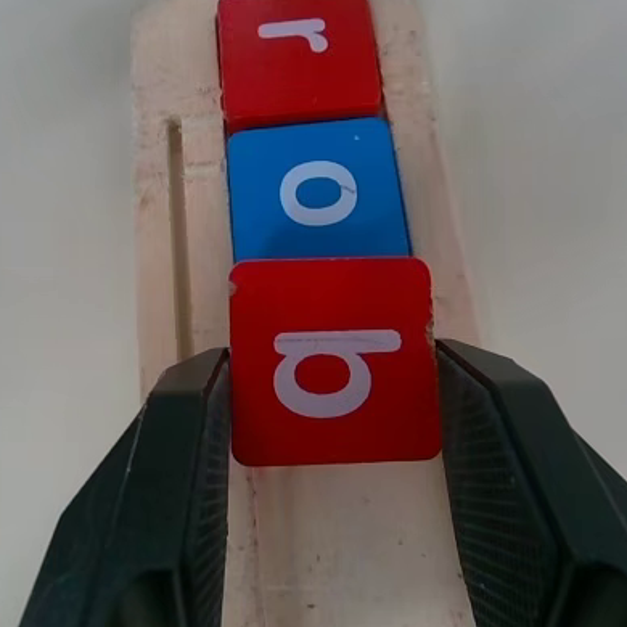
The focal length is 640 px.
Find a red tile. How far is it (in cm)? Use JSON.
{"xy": [298, 57], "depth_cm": 12.3}
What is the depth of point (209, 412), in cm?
7.5
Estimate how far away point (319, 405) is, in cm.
9.4
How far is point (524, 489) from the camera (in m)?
0.06
